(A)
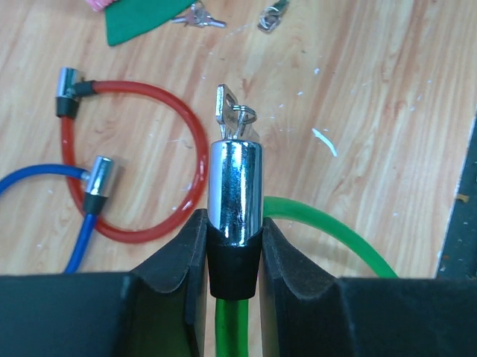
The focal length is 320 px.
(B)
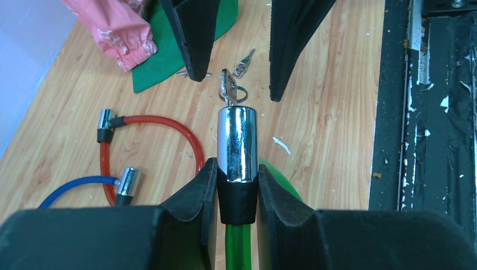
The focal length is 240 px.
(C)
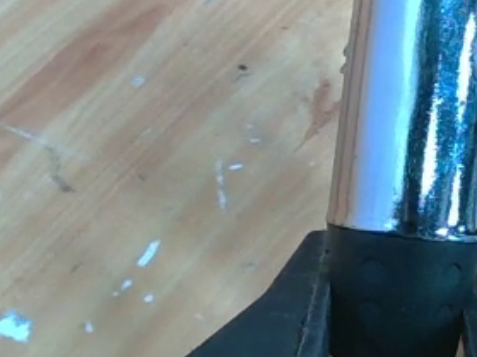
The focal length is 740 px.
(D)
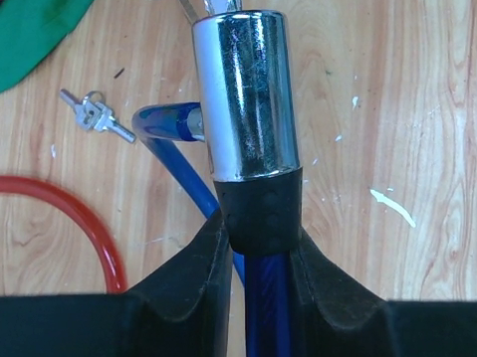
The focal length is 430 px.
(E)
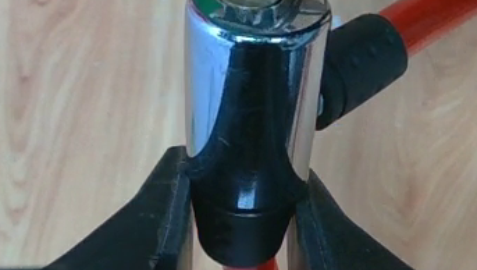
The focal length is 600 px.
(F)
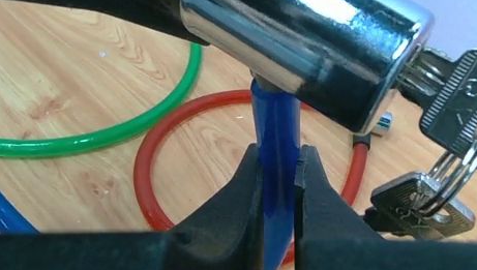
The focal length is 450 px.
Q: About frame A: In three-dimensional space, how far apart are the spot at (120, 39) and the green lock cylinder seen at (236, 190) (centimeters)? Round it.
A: about 37 cm
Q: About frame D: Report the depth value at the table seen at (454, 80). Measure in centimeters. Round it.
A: about 26 cm
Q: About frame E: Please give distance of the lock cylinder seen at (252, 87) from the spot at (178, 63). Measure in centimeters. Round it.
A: about 18 cm
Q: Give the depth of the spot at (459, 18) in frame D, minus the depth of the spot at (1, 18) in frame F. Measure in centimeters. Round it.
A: -19 cm
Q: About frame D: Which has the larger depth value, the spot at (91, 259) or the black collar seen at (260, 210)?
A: the spot at (91, 259)
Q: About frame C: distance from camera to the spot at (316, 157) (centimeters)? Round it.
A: about 25 cm
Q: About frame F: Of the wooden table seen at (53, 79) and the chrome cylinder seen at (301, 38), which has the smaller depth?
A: the chrome cylinder
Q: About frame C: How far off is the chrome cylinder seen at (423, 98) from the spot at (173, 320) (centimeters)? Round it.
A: about 15 cm
